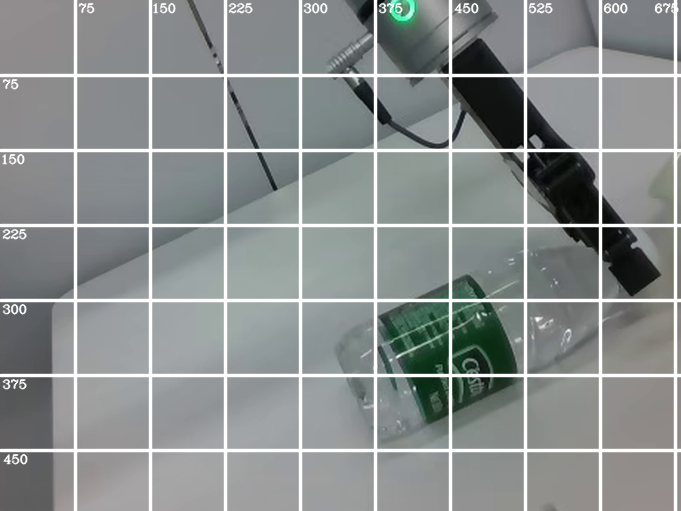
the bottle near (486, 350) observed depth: 17.8 inches
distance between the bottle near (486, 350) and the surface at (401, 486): 3.1 inches
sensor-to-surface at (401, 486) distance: 17.4 inches
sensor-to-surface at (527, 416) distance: 17.8 inches
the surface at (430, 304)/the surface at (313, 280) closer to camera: The surface at (430, 304)
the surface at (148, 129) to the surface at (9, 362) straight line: 10.4 inches
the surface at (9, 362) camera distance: 34.7 inches
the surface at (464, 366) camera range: 17.8 inches
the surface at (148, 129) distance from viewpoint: 33.7 inches
